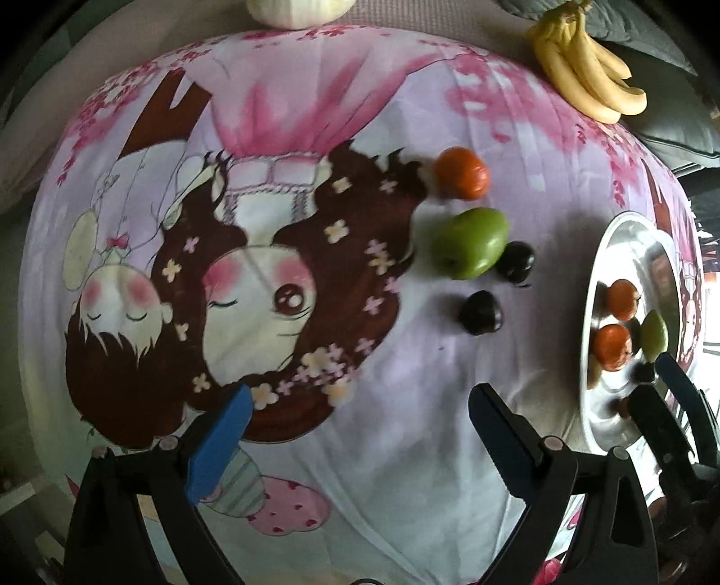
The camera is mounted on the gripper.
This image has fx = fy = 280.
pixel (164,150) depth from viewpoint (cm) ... 14.3
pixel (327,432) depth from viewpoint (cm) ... 16.6
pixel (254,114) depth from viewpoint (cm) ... 15.2
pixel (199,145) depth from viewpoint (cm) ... 14.8
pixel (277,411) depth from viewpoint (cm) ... 16.3
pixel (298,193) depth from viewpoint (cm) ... 16.2
